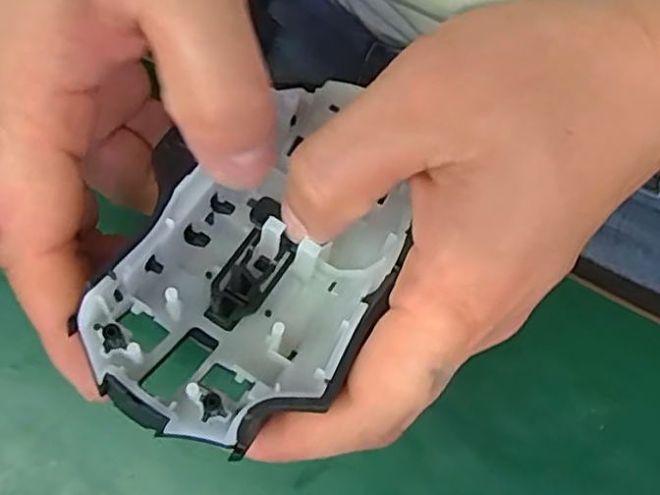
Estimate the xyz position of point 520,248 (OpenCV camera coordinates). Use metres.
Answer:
(0.047, 0.000, 0.159)

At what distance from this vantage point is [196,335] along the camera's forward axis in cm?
19.4

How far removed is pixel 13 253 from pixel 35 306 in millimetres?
16

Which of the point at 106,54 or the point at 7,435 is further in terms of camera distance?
the point at 7,435

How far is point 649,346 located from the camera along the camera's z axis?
0.241m

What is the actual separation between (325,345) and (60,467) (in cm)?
11.8

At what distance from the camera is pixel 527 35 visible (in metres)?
0.162

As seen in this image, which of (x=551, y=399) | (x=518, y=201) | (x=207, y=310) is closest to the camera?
(x=518, y=201)

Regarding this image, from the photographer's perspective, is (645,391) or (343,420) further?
(645,391)

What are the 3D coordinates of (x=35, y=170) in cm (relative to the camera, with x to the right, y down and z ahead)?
(-7.4, -1.9, 16.3)

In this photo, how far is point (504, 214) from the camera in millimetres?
156

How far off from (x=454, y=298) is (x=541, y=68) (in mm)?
60

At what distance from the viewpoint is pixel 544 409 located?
233 mm

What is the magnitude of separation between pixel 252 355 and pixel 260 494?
2.76 inches

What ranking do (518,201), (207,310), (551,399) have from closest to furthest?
(518,201)
(207,310)
(551,399)

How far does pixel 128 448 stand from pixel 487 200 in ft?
0.514

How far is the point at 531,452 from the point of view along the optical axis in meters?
0.231

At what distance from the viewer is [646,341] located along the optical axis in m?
0.241

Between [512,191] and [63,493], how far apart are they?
18.7 cm

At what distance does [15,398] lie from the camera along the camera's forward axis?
0.237 metres

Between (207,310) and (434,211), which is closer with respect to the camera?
(434,211)

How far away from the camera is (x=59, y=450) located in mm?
232

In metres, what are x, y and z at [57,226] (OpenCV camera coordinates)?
(-0.071, -0.006, 0.169)
